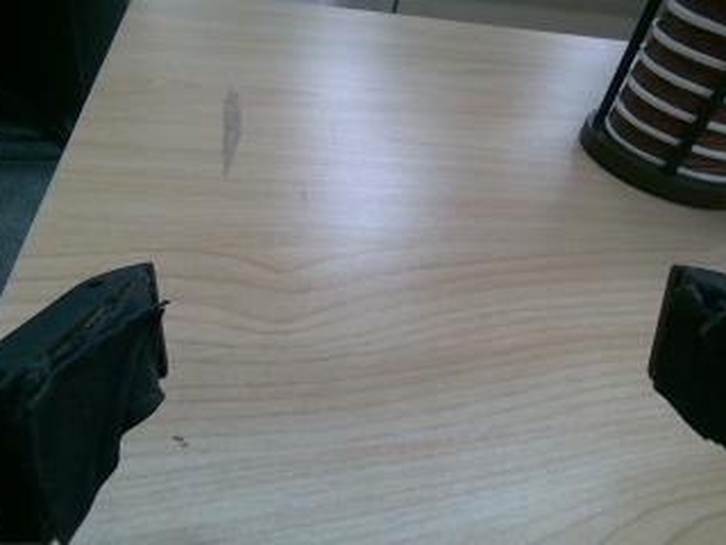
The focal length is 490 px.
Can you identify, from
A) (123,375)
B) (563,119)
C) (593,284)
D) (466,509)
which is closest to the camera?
(123,375)

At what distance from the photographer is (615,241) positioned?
0.240 meters

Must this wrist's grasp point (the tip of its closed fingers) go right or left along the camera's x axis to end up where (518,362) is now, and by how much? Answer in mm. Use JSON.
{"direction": "right", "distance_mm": 46}

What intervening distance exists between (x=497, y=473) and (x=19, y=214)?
130.8cm

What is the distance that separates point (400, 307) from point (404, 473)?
2.49 inches

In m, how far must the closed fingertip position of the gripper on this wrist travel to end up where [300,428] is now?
0.055

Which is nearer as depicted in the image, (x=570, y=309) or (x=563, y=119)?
(x=570, y=309)

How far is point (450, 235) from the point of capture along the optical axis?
221mm

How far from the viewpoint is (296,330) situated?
16.7 cm

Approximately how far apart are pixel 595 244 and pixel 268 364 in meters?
0.167

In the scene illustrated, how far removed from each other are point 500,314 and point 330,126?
151 mm

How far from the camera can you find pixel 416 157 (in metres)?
0.268

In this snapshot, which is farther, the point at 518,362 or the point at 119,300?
the point at 518,362

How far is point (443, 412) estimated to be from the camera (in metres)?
0.153

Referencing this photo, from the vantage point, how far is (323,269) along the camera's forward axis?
19.1cm

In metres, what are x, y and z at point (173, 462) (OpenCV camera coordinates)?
(-0.050, 0.050, 0.128)

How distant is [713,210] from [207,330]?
28.2 cm

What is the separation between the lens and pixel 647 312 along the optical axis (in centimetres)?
20.4

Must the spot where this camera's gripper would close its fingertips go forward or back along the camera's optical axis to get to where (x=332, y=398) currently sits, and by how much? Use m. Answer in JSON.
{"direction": "forward", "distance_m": 0.037}

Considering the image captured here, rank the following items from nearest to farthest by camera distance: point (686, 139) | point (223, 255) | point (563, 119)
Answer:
point (223, 255) < point (686, 139) < point (563, 119)

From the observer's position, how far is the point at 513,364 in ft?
0.563

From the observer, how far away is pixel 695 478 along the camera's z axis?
150 millimetres

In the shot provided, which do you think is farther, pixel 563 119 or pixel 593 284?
pixel 563 119

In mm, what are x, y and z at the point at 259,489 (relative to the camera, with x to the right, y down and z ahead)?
(-27, 56, 126)

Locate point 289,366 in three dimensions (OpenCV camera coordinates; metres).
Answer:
(-0.024, 0.030, 0.156)

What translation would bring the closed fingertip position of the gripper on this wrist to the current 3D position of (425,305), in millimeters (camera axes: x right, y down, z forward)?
(15, 6, 73)

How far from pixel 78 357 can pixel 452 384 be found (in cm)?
12.1
